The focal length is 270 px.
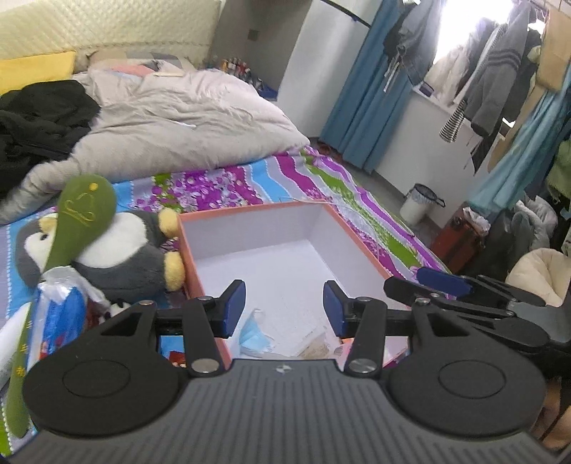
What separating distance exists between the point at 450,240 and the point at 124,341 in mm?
1806

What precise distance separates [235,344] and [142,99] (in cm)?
85.6

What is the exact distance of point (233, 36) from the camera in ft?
5.335

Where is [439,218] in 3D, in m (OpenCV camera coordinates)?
(1.334, -0.049, 2.030)

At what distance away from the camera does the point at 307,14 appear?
4.575 ft

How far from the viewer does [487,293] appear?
180mm

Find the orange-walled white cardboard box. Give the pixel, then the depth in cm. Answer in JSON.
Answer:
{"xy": [285, 228], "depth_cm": 55.7}

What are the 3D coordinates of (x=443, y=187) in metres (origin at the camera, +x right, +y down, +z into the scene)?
(1.331, -0.306, 1.952)

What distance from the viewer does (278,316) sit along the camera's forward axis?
17.88 inches

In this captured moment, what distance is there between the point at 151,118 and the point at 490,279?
84.1 centimetres

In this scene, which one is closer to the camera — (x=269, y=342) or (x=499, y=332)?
(x=499, y=332)

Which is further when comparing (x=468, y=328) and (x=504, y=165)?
(x=504, y=165)

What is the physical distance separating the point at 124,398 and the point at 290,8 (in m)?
2.127

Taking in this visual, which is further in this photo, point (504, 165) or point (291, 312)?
point (504, 165)

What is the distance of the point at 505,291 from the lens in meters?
0.178

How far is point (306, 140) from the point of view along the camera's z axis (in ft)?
3.443

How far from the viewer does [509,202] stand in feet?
3.073

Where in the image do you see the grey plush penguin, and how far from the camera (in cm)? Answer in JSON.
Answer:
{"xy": [117, 250], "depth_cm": 33.0}

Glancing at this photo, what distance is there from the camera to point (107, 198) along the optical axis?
1.106ft
